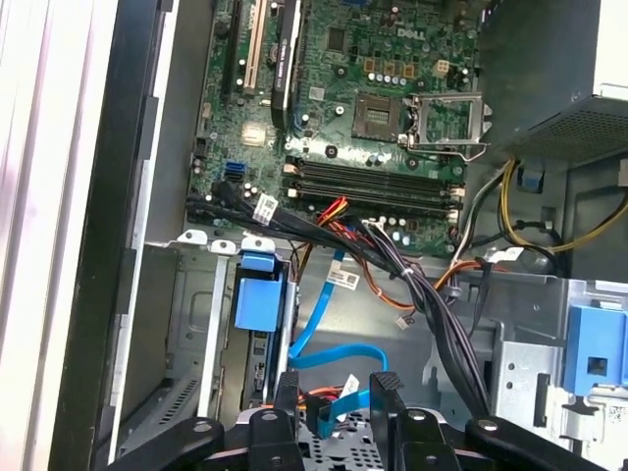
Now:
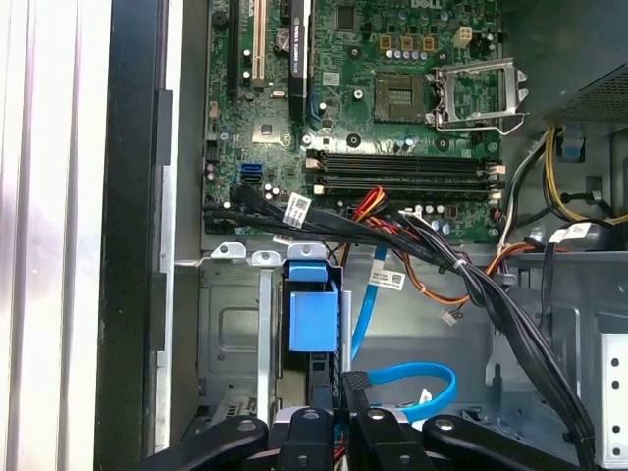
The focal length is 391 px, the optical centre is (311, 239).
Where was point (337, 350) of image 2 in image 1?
[277, 332]
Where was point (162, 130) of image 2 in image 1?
[146, 130]
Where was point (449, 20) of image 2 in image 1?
[431, 51]
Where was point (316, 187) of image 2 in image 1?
[290, 191]
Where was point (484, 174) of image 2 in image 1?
[446, 194]
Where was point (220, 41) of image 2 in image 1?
[219, 49]
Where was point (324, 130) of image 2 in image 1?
[305, 140]
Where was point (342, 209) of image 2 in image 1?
[313, 213]
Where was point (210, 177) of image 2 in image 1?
[196, 171]
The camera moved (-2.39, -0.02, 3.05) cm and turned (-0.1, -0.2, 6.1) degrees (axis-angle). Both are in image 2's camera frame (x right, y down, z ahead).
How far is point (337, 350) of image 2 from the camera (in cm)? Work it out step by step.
Same point in image 1: (277, 332)
Lens distortion: small
Corrected for the turn = (277, 332) rotated by (0.1, 0.2, -6.1) degrees = (288, 334)
Disparity in x = 288 − 337 = -49 px
Pixels from centre = 288 − 311 = -23 px
Depth = (focal length × move right − pixels from centre × move ahead) ÷ disparity = (391 × (-2.39) − (-23) × 3.05) ÷ (-49) = (-934.49 − (-70.15)) ÷ (-49) = -864.34 ÷ (-49) = 17.6 cm
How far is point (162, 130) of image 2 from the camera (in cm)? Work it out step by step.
Same point in image 1: (146, 130)
Lens distortion: small
Corrected for the turn = (146, 130) rotated by (0.1, 0.2, -6.1) degrees = (137, 147)
Disparity in x = 137 − 162 = -25 px
Pixels from centre = 137 − 311 = -174 px
Depth = (focal length × move right − pixels from centre × move ahead) ÷ disparity = (391 × (-2.39) − (-174) × 3.05) ÷ (-25) = (-934.49 − (-530.7)) ÷ (-25) = -403.79 ÷ (-25) = 16.2 cm
